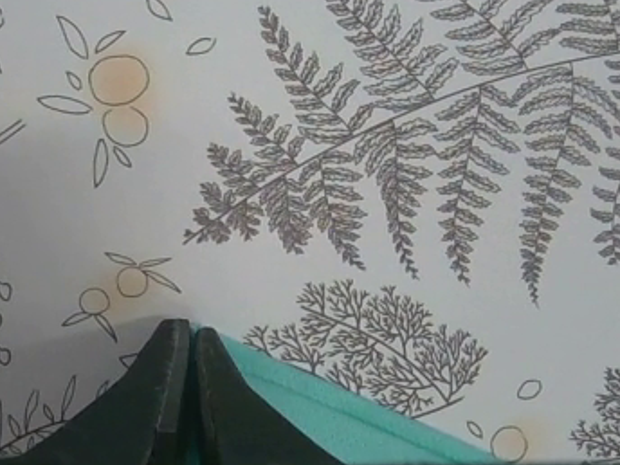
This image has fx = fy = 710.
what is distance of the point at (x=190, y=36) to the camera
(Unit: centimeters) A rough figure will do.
15 cm

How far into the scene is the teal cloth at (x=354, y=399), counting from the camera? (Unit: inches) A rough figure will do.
6 in

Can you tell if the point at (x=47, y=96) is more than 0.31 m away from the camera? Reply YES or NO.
NO

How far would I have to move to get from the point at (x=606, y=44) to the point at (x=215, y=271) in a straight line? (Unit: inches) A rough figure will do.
4 in

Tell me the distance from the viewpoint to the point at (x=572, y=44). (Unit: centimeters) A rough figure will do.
18 cm

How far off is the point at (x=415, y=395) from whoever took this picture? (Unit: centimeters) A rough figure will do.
17 cm

